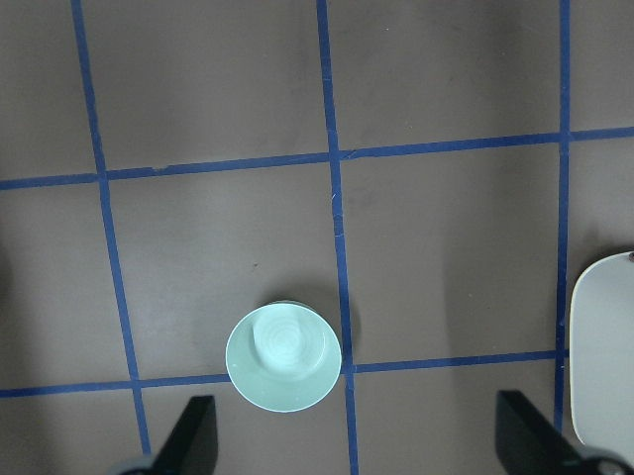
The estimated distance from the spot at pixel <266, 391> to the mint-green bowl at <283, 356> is 4.1 cm.
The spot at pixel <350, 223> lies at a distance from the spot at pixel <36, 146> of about 33.6 cm.
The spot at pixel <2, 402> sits 52.1 cm from the camera.
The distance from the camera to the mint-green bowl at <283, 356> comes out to 51.2 cm.
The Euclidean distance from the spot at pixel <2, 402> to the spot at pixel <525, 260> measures 60.5 cm.
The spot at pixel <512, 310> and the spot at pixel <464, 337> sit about 6.0 cm from each other.
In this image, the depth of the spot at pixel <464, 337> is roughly 50.8 cm.
